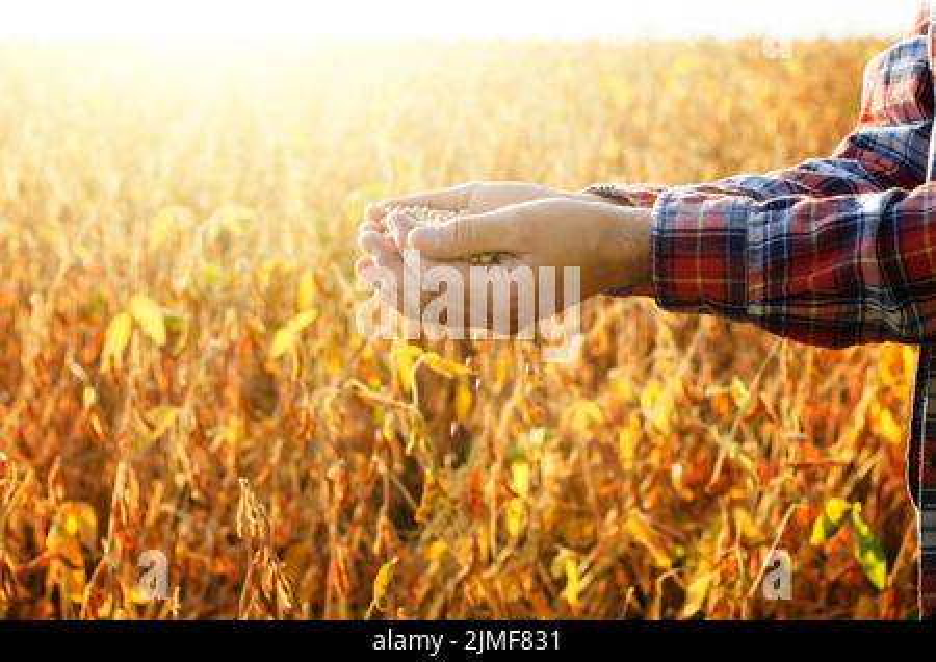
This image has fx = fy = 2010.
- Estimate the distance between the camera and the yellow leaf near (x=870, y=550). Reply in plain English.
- Estimated at 146.0 cm.
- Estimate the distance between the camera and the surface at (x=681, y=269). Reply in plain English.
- Estimated at 102.8 cm.
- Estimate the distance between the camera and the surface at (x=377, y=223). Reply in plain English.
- Estimated at 117.1 cm.
